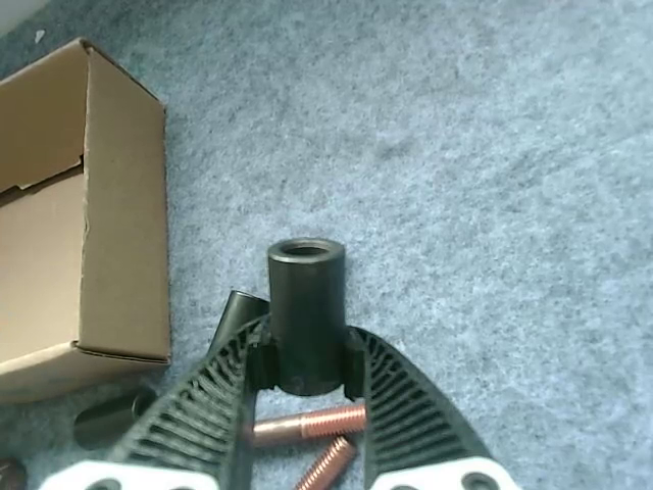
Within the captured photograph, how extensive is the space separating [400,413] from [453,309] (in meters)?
0.087

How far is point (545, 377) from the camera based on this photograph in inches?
6.02

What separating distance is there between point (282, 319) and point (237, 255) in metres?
0.107

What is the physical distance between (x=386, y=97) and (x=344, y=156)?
0.033 metres

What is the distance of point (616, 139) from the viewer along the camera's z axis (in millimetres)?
168

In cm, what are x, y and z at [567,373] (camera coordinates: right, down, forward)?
(7.5, 4.2, 15.1)

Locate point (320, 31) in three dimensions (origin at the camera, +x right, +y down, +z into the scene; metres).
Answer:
(-0.009, -0.111, 0.238)

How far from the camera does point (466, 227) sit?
0.585 feet

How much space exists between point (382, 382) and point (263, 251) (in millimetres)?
120

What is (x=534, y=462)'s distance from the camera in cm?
14.7

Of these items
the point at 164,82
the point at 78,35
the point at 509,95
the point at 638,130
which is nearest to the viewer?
the point at 638,130

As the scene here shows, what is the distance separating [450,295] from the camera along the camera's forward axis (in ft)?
0.565

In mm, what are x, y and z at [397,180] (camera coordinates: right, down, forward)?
(25, -28, 195)

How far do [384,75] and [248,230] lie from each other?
0.096 m

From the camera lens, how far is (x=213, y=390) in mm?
95

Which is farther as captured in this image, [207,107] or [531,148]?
[207,107]

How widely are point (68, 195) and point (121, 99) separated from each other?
0.076 meters

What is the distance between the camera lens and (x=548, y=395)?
15.1 cm

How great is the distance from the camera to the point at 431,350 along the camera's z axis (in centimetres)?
16.9

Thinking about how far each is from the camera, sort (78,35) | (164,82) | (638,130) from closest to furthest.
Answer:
(638,130)
(164,82)
(78,35)

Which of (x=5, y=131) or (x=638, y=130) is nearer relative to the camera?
(x=638, y=130)

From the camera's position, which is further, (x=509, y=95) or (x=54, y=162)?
(x=54, y=162)

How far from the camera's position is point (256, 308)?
0.188m
